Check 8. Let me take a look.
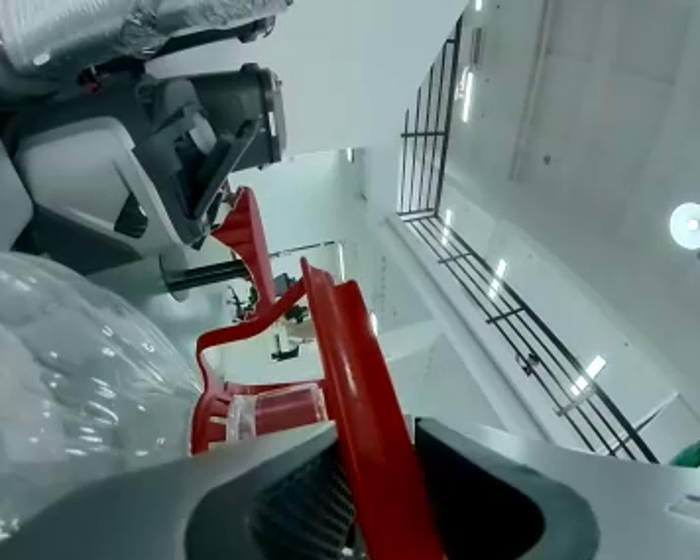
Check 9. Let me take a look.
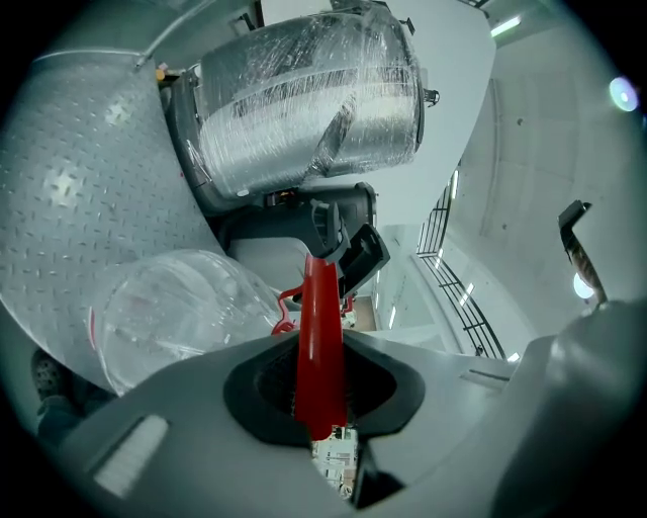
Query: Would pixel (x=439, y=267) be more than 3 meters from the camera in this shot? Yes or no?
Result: yes
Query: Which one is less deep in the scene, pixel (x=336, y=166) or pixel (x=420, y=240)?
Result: pixel (x=336, y=166)
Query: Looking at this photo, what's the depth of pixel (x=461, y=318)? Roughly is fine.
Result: 2.6 meters
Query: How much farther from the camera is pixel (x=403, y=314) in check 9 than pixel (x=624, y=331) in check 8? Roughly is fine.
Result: 1.6 meters
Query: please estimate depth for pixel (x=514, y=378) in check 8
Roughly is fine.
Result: 2.5 meters
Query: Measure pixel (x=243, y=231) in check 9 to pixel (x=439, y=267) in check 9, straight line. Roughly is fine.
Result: 5.2 meters
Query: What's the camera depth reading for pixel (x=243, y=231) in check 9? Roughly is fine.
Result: 0.7 meters
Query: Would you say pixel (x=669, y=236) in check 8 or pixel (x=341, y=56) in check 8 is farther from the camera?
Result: pixel (x=669, y=236) in check 8
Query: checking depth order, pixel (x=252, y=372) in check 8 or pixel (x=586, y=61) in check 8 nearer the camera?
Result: pixel (x=252, y=372) in check 8
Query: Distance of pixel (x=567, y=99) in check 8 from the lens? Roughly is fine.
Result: 4.0 meters
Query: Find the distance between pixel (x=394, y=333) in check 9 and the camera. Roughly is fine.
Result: 2.5 meters
